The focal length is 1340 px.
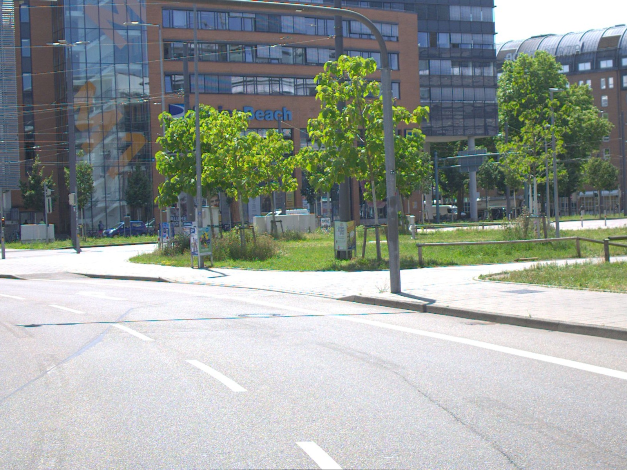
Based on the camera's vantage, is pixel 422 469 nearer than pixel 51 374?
Yes

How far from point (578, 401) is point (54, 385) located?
16.7ft

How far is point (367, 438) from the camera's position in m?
9.63

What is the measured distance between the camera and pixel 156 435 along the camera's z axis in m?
9.95

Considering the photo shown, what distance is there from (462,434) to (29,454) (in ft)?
10.1

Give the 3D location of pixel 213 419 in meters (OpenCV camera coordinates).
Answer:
(-0.79, 1.45, 10.66)

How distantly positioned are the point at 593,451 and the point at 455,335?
379 inches

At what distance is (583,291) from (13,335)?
10062 millimetres

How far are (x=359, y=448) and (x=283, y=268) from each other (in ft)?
97.1

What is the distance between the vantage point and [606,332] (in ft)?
55.9

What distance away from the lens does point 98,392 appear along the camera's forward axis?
1262cm

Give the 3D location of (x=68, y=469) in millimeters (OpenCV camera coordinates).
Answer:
(-1545, 1471, 8461)

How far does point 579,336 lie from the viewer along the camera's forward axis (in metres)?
17.7

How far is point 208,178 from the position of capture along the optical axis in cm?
5154

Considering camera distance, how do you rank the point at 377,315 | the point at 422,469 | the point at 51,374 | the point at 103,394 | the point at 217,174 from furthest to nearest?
the point at 217,174
the point at 377,315
the point at 51,374
the point at 103,394
the point at 422,469

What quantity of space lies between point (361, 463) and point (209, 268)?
3399 cm

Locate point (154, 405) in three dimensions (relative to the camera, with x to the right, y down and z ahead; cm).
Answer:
(-136, 146, 1155)

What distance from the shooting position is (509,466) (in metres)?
8.36

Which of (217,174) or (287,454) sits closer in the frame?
(287,454)

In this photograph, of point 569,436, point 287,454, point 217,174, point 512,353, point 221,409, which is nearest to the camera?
point 287,454

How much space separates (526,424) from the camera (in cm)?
1023

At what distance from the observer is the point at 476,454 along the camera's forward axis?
8.89 meters

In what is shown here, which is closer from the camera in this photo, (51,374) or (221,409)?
(221,409)
